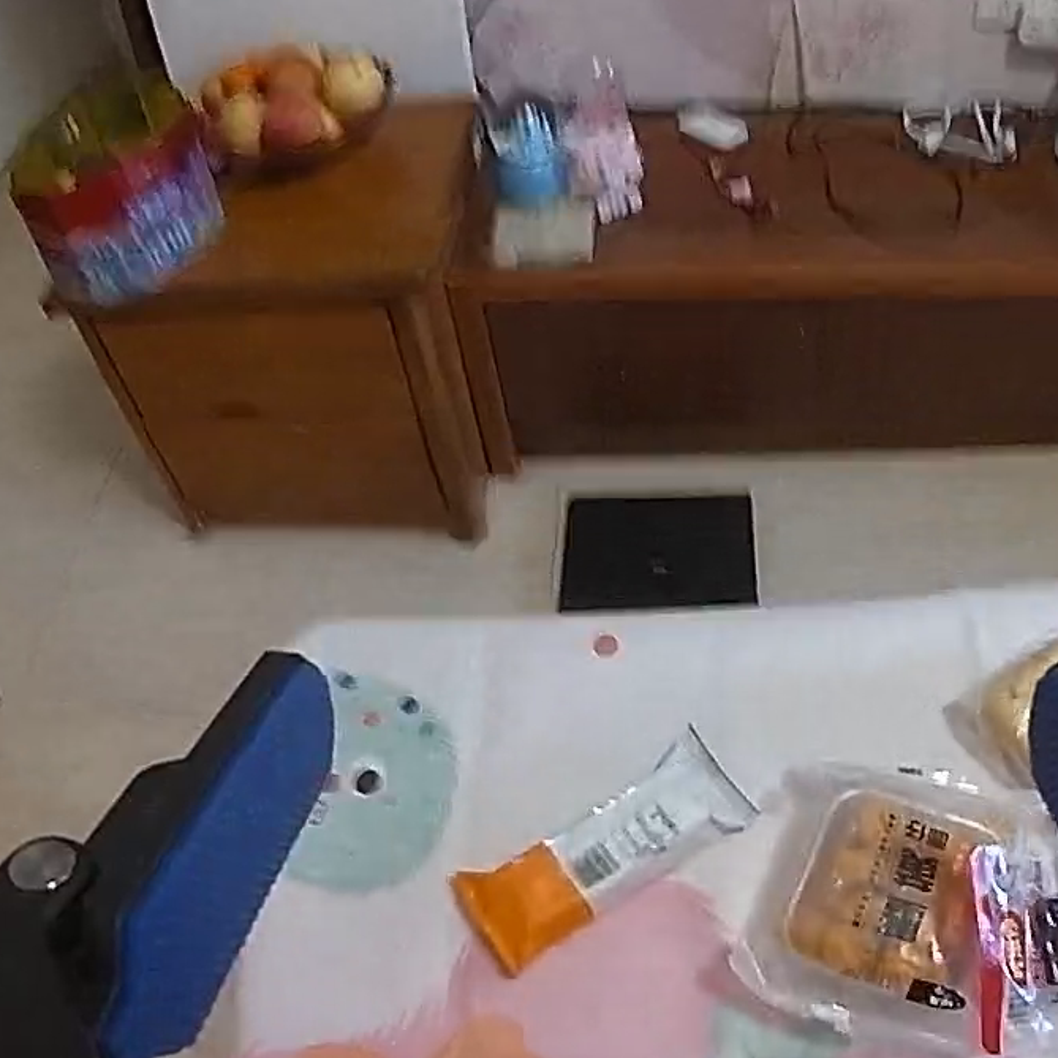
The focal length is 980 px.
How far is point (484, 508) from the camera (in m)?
1.368
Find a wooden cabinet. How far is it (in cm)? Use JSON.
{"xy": [293, 375], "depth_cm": 111.2}
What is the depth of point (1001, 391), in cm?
130.8
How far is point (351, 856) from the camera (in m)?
0.396
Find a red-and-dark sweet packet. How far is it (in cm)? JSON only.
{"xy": [1057, 930], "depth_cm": 33.3}
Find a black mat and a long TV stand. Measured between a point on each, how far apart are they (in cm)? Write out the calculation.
Black mat: pixel (663, 552), depth ≈ 131.0 cm
Long TV stand: pixel (995, 329), depth ≈ 122.2 cm
Offset in the image plane ≈ 52.7 cm
Depth offset = 131.0 - 122.2 = 8.8 cm
Total distance = √(offset in the image plane² + depth offset²) = √(52.7² + 8.8²) = 53.4 cm
